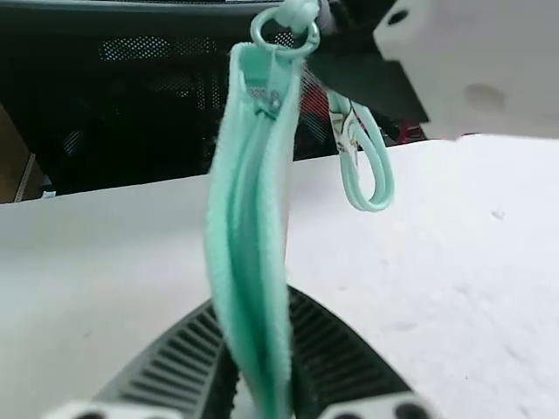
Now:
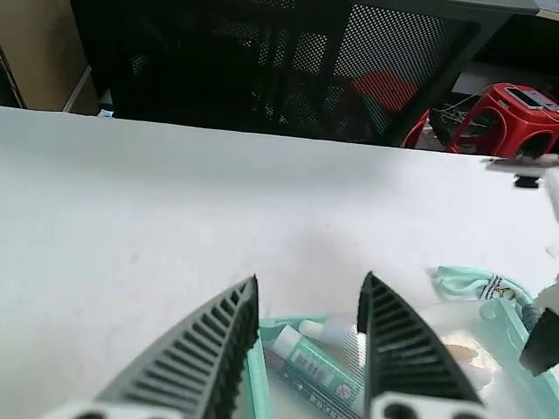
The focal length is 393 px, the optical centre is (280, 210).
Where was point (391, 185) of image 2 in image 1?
[335, 188]
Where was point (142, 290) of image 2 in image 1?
[102, 358]
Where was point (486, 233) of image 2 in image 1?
[433, 210]
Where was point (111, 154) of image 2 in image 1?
[50, 231]
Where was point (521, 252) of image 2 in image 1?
[469, 219]
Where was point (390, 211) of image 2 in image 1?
[338, 213]
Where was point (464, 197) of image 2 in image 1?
[405, 182]
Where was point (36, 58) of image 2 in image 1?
out of view
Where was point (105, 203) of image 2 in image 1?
[51, 281]
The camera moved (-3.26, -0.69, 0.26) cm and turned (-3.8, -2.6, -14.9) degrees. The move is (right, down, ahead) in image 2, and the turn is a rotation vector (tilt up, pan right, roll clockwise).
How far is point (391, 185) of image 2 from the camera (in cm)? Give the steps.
Same point in image 1: (335, 188)
Lens distortion: small
Corrected for the turn = (335, 188) rotated by (3.8, 2.6, 14.9) degrees = (361, 179)
Disparity in x = 361 - 391 = -30 px
Pixels from centre = 361 - 280 = 81 px
Depth = (focal length × move right - pixels from centre × move ahead) / disparity = (393 × (-3.26) - 81 × 0.26) / (-30) = (-1281.18 - 21.06) / (-30) = -1302.24 / (-30) = 43.4 cm
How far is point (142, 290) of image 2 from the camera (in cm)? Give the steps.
Same point in image 1: (102, 358)
Lens distortion: small
Corrected for the turn = (102, 358) rotated by (3.8, 2.6, 14.9) degrees = (99, 280)
Disparity in x = 99 - 142 = -43 px
Pixels from centre = 99 - 280 = -181 px
Depth = (focal length × move right - pixels from centre × move ahead) / disparity = (393 × (-3.26) - (-181) × 0.26) / (-43) = (-1281.18 - (-47.06)) / (-43) = -1234.12 / (-43) = 28.7 cm
